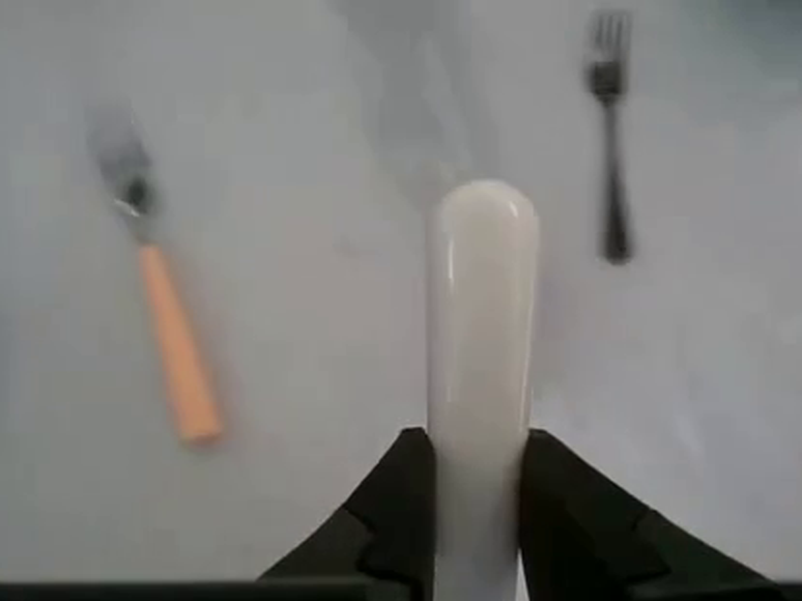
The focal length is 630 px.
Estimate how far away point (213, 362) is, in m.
0.316
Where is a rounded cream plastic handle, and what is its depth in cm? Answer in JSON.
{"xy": [484, 234], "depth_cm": 8.1}
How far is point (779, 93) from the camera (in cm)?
41.9
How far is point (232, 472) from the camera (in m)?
0.287
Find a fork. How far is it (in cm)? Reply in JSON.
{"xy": [124, 163], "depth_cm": 35.8}
